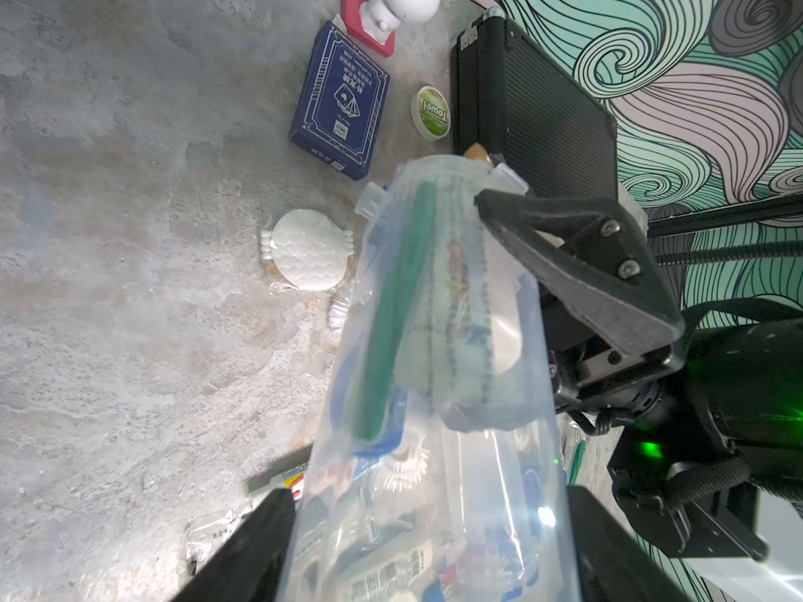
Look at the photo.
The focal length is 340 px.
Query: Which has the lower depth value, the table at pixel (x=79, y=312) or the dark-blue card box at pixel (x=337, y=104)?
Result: The table is in front.
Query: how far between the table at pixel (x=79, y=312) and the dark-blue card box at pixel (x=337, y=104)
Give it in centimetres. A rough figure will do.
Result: Estimated: 20 cm.
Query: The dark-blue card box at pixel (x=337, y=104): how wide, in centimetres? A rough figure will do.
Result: 6 cm, roughly.
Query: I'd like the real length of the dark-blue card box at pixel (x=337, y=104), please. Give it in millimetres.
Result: 94 mm.
